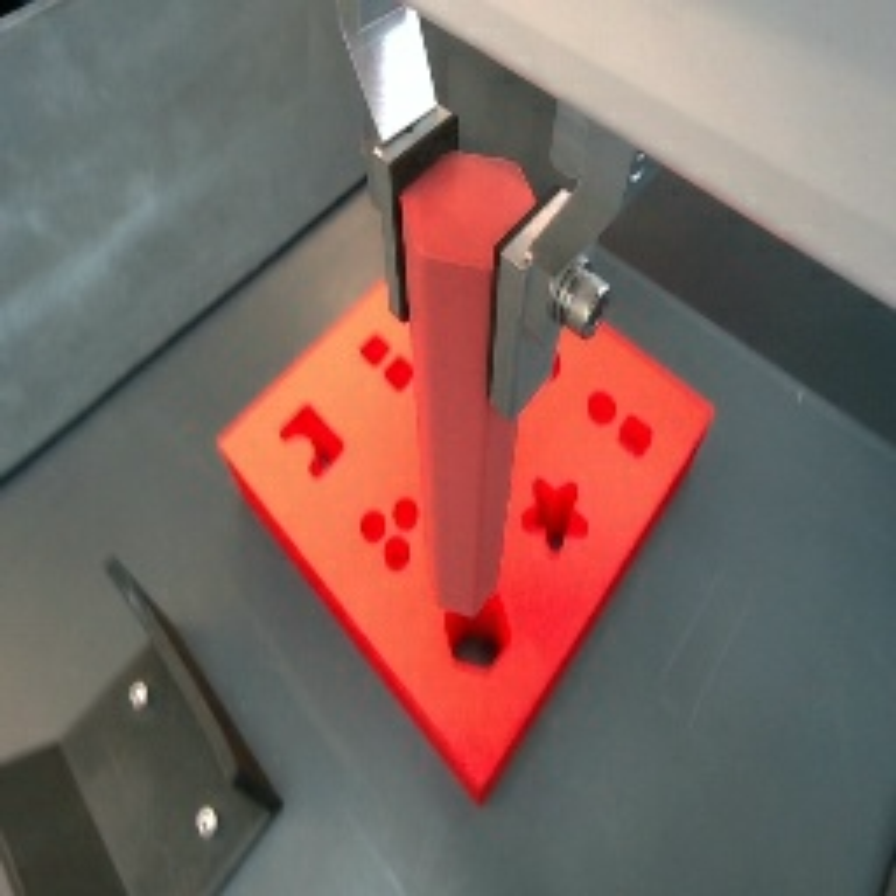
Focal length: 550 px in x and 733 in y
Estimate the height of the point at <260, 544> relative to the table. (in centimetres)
It's 0.0cm up.
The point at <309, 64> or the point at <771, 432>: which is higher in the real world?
It's the point at <309, 64>.
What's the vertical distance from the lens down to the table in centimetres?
The camera is at 32.9cm.
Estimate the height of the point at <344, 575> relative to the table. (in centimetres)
It's 4.9cm up.
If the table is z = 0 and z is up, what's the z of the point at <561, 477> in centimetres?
It's 4.8cm up.
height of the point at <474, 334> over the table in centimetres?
Its height is 23.2cm.
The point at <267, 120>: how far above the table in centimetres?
Its height is 5.7cm.
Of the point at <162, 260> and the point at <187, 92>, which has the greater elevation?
The point at <187, 92> is higher.
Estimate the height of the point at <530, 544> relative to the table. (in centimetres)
It's 4.8cm up.
